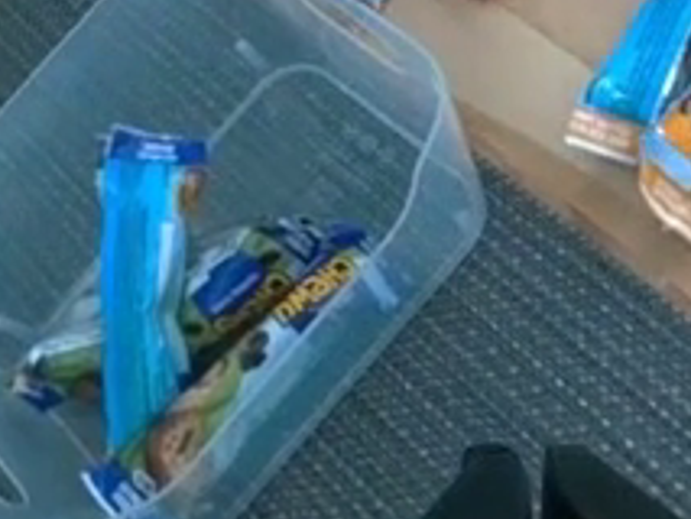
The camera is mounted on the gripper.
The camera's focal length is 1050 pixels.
Prompt: Point <293, 507> and point <679, 488>: which of them is farther from the lens?
Response: Point <293, 507>.

Prompt: Has point <481, 212> got more than 20 centimeters of space between it and the camera? Reply YES or NO.
Response: YES.

Prompt: depth of point <397, 238>
No need to be exact.
Response: 33 centimeters.

Prompt: How far is point <397, 238> to point <115, 387>? No need to be exact.
Response: 12 centimeters.

Prompt: how far apart point <605, 196> and point <481, 212>
No need to be exact.
Response: 4 centimeters.

Prompt: What's the distance from my viewpoint to point <605, 196>? No need to be exact.
Response: 37 centimeters.

Prompt: Point <115, 387> is how far from the camera? No need to be exact.
Response: 38 centimeters.

Prompt: i need the depth for point <650, 72>
No need to be exact.
Response: 35 centimeters.

